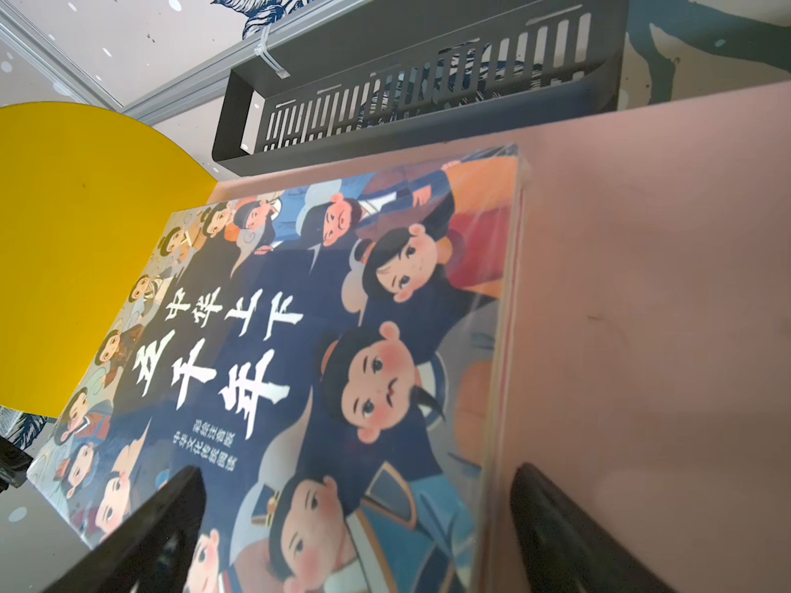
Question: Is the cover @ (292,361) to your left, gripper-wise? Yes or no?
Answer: Yes.

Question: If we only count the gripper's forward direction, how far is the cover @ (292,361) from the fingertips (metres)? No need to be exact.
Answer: 0.04

